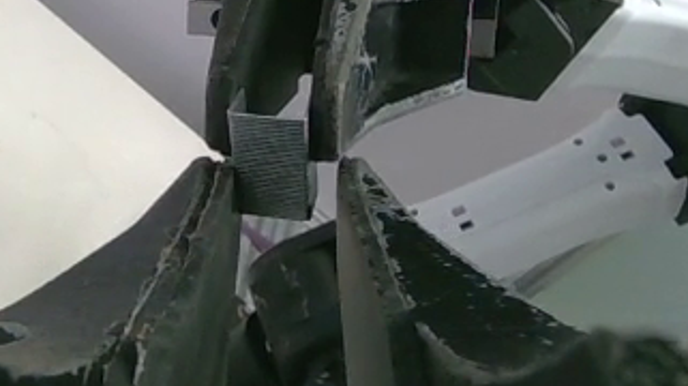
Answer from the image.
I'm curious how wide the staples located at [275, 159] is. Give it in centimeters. I'd estimate 1.3 centimeters.
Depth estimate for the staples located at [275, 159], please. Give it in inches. It's about 5.1 inches away.
